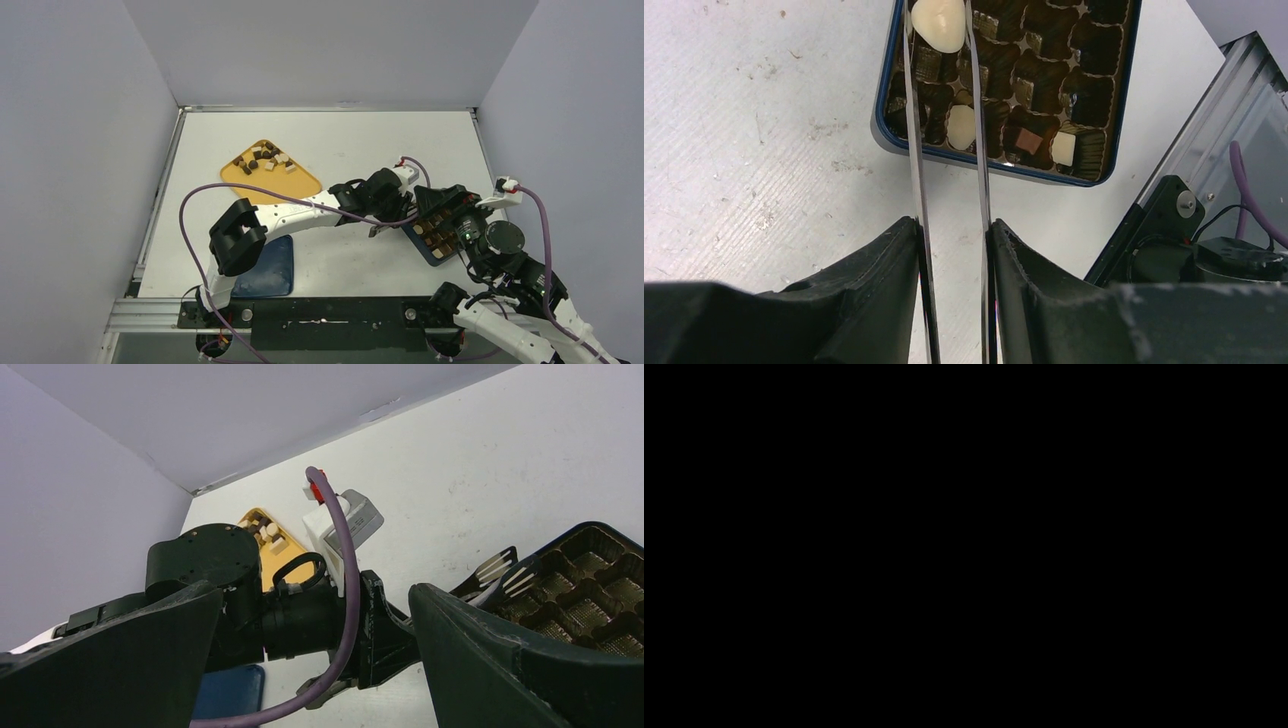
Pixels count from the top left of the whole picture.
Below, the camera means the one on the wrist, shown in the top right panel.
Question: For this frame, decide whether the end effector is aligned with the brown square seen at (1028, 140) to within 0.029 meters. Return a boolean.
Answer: False

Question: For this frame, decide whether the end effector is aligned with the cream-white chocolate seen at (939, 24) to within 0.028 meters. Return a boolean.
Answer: False

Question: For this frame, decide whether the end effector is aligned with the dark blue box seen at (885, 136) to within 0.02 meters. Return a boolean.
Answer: False

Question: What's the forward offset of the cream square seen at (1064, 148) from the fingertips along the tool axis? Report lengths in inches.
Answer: Approximately 4.9 inches.

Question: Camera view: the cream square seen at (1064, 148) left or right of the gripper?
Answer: Right.

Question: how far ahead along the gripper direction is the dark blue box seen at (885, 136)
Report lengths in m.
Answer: Approximately 0.069 meters.

